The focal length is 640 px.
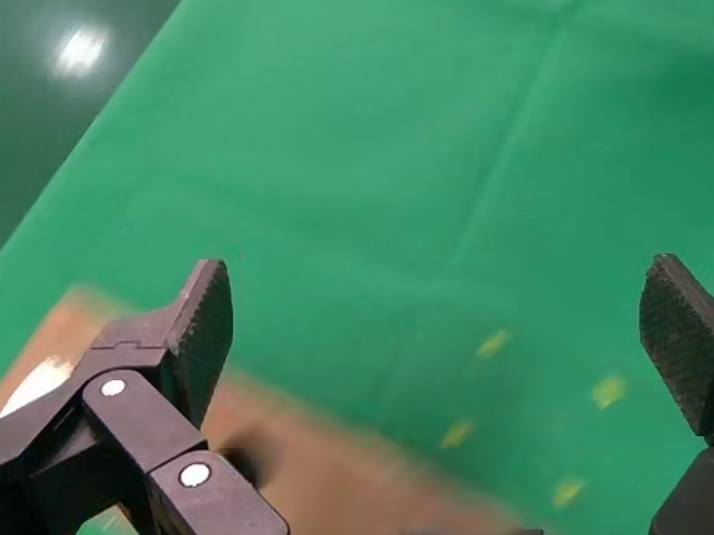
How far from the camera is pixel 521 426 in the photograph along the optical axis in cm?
41.6

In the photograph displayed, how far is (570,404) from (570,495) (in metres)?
0.06

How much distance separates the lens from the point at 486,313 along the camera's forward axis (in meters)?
0.45

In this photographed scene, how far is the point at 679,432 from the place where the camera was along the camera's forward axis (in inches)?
15.83

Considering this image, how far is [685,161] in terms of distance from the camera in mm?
469

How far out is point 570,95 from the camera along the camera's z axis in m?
0.50

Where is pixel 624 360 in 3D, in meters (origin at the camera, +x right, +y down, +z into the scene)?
(0.180, 0.062, 0.423)

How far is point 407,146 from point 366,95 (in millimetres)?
58

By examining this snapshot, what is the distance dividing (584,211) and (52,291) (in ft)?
1.30

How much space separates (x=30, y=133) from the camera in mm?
525

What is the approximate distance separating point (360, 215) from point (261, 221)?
0.07m

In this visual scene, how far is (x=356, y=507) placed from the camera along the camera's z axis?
0.37m

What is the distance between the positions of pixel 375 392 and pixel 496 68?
278mm

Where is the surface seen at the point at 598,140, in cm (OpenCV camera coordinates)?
(18.7, -9.8, 48.3)

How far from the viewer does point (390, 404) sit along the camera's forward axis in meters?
0.43

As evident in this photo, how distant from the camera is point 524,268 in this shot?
1.494ft

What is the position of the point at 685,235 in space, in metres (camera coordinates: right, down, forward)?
(0.238, -0.024, 0.450)

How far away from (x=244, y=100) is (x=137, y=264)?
0.15 meters
